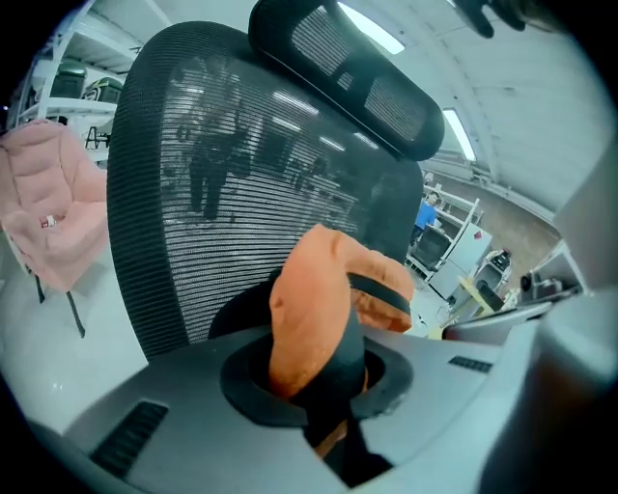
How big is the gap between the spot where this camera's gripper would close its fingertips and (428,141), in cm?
34.8

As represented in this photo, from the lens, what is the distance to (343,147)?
18.2 cm

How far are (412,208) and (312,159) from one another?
28.7 cm

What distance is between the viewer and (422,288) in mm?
2269

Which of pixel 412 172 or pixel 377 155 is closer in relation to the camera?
pixel 377 155

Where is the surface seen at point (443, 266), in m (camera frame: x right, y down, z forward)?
(2.687, 0.448, 2.359)

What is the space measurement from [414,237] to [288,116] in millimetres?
3346

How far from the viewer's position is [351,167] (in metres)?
0.202

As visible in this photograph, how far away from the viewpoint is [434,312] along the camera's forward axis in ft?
5.751

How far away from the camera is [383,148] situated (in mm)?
220

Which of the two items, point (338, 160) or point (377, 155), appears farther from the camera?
point (377, 155)

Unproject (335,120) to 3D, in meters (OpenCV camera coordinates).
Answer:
(0.033, -0.171, 0.162)

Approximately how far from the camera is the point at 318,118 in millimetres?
148

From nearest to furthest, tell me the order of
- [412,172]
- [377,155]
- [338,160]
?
[338,160], [377,155], [412,172]

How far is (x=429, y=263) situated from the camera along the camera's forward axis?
201.2 centimetres

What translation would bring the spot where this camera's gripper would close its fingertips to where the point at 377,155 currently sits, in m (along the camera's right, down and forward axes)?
(0.106, -0.210, 0.110)

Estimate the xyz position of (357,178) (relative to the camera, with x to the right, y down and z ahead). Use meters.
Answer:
(0.073, -0.105, 0.215)

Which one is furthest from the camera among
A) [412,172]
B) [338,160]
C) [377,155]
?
[412,172]

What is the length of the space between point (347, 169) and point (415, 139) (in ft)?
0.560

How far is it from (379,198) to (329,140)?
0.475 feet

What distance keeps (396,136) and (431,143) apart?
0.081m

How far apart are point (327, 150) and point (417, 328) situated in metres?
2.019

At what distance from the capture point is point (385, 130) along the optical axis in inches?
7.71

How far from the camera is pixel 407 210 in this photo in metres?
0.303
